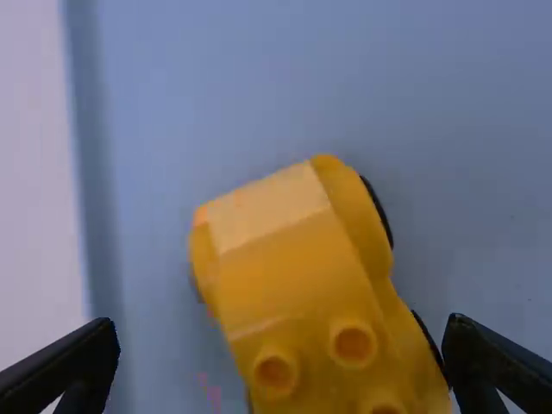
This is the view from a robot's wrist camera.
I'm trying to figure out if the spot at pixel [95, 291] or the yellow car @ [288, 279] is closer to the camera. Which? The yellow car @ [288, 279] is closer to the camera.
